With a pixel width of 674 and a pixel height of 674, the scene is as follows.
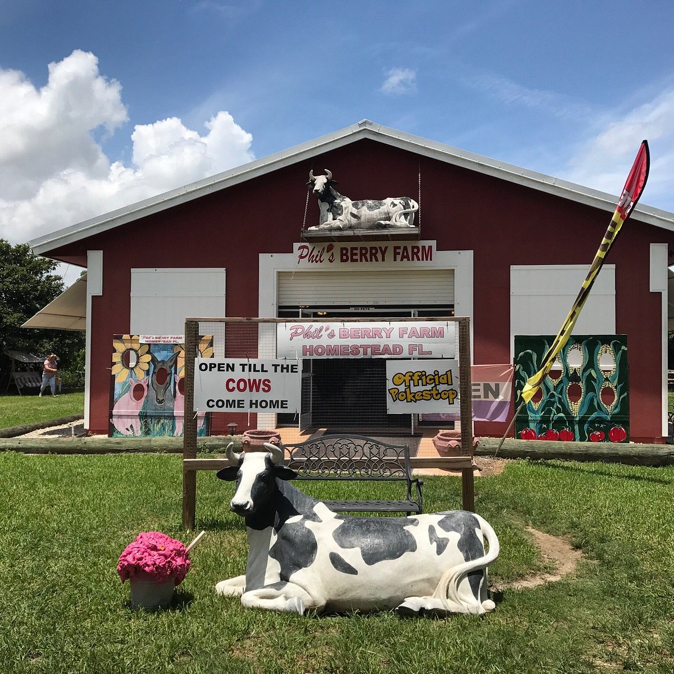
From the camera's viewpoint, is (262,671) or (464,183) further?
(464,183)

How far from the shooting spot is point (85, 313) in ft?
52.3

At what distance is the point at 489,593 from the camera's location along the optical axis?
4496mm

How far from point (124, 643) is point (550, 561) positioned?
3.60 metres

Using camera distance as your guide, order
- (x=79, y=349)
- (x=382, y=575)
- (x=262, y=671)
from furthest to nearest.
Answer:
(x=79, y=349), (x=382, y=575), (x=262, y=671)

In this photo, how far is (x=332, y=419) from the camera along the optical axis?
8742 mm

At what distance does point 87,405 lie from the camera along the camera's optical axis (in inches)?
489

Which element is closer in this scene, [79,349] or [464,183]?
[464,183]

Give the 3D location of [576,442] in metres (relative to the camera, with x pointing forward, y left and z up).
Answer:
(10.56, -4.17, -1.83)

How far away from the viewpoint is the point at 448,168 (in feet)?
39.7

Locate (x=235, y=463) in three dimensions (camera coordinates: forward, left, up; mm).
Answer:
(4707, 790, -978)

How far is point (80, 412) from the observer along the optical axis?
16.4m

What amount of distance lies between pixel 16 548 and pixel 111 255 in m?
8.20

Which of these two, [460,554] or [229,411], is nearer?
[460,554]

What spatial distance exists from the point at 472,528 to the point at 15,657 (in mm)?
2967

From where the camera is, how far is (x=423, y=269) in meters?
12.0

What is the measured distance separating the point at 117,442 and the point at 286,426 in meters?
2.99

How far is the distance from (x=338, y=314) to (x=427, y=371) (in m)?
6.52

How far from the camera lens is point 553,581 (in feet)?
16.1

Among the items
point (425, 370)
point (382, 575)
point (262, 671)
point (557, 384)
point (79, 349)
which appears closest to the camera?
point (262, 671)

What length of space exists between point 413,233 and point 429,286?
139 centimetres

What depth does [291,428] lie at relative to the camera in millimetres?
10695

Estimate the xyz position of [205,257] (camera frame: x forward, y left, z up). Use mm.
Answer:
(12430, 2685, 1627)
